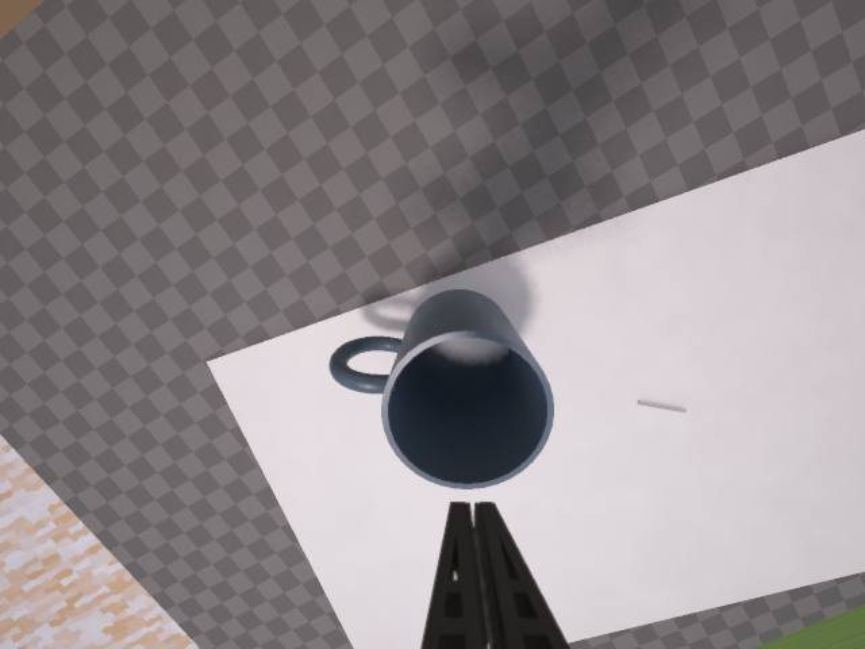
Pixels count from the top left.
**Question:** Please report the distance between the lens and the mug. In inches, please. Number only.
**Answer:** 11.6

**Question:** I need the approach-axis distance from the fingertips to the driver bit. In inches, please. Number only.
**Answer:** 7.3

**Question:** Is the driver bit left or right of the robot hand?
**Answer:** right

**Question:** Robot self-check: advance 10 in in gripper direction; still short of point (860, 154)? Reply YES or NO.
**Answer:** NO

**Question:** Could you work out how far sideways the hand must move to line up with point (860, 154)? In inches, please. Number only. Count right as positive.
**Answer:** 10.3

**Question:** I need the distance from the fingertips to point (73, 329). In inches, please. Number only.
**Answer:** 13.6

